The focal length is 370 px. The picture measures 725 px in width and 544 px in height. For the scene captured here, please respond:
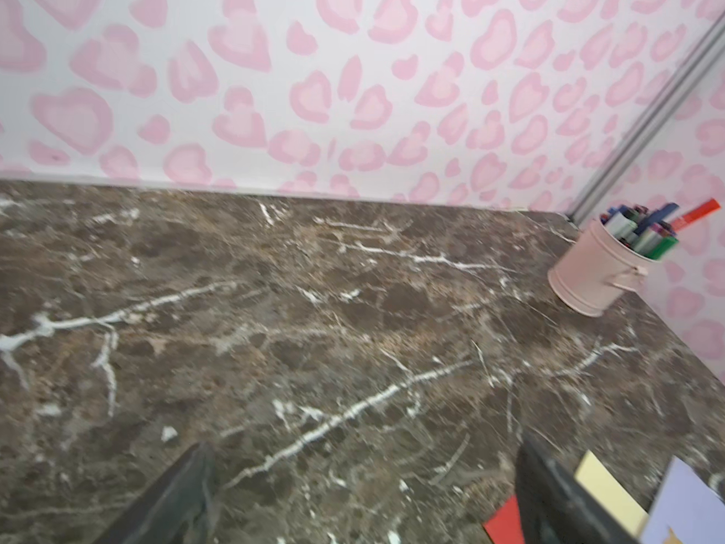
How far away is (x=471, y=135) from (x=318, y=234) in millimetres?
308

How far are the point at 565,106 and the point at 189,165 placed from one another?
23.65 inches

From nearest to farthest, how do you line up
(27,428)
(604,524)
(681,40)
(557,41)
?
(604,524) < (27,428) < (557,41) < (681,40)

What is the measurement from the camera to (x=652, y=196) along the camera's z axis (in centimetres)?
70.9

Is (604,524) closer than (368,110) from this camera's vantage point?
Yes

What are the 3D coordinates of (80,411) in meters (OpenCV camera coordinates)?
(-0.206, 0.094, 0.277)

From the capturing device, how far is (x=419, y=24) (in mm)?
445

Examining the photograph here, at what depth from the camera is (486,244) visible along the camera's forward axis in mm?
611

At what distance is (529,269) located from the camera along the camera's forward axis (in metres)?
0.602

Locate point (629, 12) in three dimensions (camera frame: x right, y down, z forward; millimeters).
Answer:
(394, -359, 527)

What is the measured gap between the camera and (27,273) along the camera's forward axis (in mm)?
326

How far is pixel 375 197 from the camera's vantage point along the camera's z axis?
62.0cm

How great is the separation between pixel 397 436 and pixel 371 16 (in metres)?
0.427

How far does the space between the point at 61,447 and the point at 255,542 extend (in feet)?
0.480

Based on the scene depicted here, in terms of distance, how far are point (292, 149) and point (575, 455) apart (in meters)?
0.475

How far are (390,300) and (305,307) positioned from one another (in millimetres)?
108

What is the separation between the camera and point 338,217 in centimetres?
52.4

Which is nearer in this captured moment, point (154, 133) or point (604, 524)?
point (604, 524)

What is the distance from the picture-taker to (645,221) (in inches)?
20.13

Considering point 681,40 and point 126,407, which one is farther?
point 681,40

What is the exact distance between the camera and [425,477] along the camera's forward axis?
0.329m

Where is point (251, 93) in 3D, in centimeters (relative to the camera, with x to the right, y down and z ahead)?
(-13.3, -20.1, 43.4)

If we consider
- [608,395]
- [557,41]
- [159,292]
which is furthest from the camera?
[557,41]
